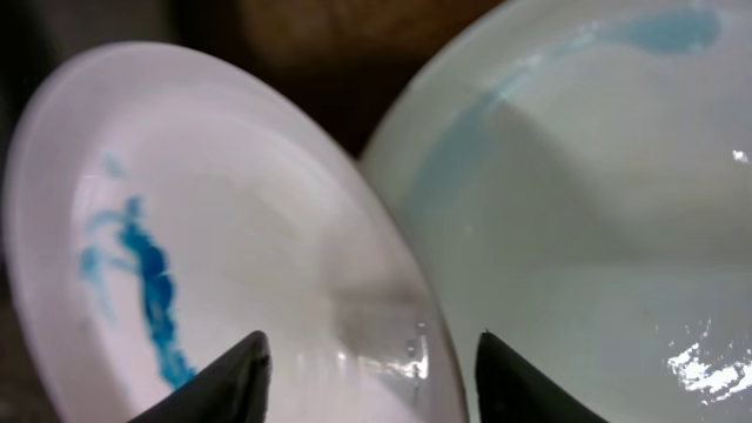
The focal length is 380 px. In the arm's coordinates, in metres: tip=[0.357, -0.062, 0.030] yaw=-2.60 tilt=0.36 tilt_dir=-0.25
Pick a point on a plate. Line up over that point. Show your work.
Plate: at (202, 233)
Going straight down, the gripper lands at: (394, 306)
Error right in the picture: about -0.074 m
Error up in the picture: about 0.017 m
Picture right, in the arm's axes = (cos(yaw), sin(yaw)) = (cos(-2.60), sin(-2.60)) = (-0.857, -0.516)
Picture up, in the arm's axes = (-sin(yaw), cos(yaw)) = (0.516, -0.857)
Move = error right * picture right + error up * picture up = -0.074 * (-0.857, -0.516) + 0.017 * (0.516, -0.857) = (0.072, 0.024) m
Target = tip + move = (0.357, -0.062) + (0.072, 0.024) = (0.429, -0.038) m
Length of the move = sqrt(0.072^2 + 0.024^2) = 0.076 m
Lined up to begin with (within 0.02 m)? 0.076 >= 0.02, so no
